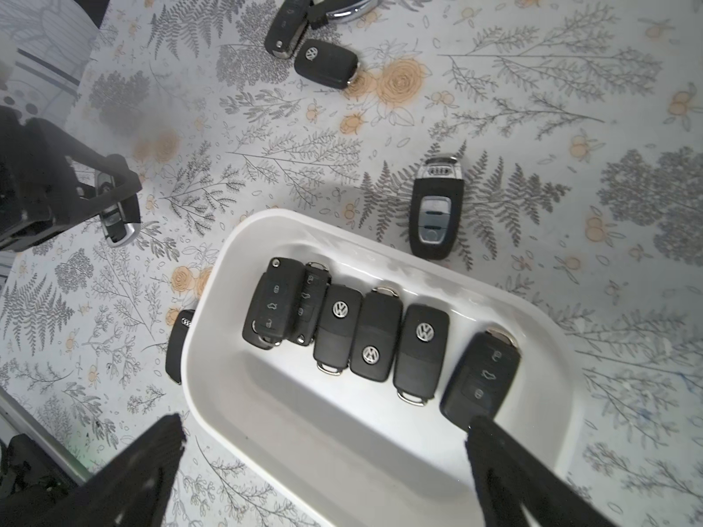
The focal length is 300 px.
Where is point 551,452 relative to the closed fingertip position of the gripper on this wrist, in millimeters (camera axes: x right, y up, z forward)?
(113, -43, 72)

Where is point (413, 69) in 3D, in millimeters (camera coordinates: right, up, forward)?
(55, 166, 279)

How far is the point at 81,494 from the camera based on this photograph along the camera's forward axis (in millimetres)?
58

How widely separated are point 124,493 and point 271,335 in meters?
0.173

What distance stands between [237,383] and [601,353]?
0.278 m

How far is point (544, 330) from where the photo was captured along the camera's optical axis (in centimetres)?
17.0

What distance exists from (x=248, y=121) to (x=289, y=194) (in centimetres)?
10.0

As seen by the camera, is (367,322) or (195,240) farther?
(195,240)

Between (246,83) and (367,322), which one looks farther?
(246,83)

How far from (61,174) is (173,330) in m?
0.156

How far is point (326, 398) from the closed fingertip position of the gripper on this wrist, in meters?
0.167

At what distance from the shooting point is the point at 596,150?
23.5 cm

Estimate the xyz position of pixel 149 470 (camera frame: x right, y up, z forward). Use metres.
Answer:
(-0.054, -0.051, 0.074)

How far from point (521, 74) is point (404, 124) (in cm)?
9.6

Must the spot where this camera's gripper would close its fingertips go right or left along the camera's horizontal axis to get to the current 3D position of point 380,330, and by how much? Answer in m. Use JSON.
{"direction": "right", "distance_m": 0.030}

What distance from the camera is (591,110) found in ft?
0.785

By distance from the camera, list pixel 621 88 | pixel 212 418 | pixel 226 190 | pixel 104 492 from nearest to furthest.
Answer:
pixel 104 492, pixel 212 418, pixel 621 88, pixel 226 190

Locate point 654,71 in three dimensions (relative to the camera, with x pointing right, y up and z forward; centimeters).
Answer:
(21.5, 12.8, 23.4)

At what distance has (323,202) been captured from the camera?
283 millimetres

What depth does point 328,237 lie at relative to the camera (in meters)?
0.222

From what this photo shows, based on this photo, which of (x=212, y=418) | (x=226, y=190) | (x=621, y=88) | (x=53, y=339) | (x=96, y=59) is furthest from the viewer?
(x=96, y=59)

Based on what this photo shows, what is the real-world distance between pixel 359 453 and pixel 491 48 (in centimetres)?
33.2

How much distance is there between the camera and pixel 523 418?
221 mm

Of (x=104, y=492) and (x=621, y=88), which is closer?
(x=104, y=492)

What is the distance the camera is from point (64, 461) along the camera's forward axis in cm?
31.2

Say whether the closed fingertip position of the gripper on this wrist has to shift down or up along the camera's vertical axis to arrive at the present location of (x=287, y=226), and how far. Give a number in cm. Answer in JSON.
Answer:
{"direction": "up", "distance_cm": 7.8}

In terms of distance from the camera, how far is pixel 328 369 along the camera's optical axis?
250 millimetres
